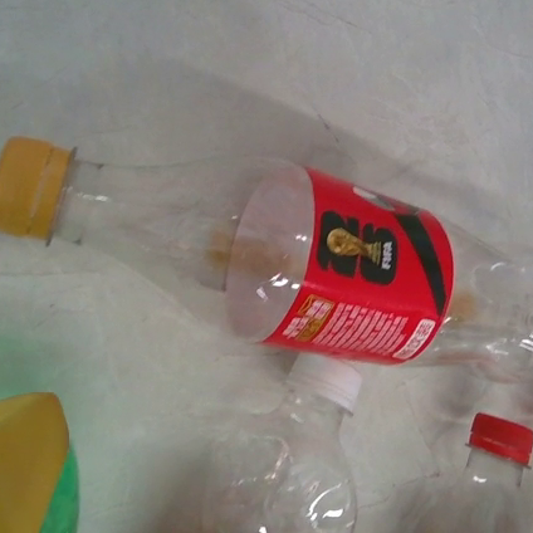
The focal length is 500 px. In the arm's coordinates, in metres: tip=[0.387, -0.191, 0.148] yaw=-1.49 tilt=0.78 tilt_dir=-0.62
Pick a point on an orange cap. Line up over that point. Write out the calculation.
Orange cap: at (27, 186)
Where the gripper would land: (144, 353)
Offset right in the picture ≈ -0.046 m
Offset up in the picture ≈ 0.055 m
Picture right, in the arm's axes = (cos(yaw), sin(yaw)) = (cos(-1.49), sin(-1.49)) = (0.081, -0.997)
Picture up, in the arm's axes = (-sin(yaw), cos(yaw)) = (0.997, 0.081)
Move = offset right × picture right + offset up × picture up = -0.046 × (0.081, -0.997) + 0.055 × (0.997, 0.081) = (0.051, 0.050) m
Target = tip + move = (0.387, -0.191) + (0.051, 0.050) = (0.438, -0.141) m
Distance to move = √(0.051² + 0.050²) = 0.071 m
Lined up before the move (within 0.02 m)? 0.071 ≥ 0.02, so no
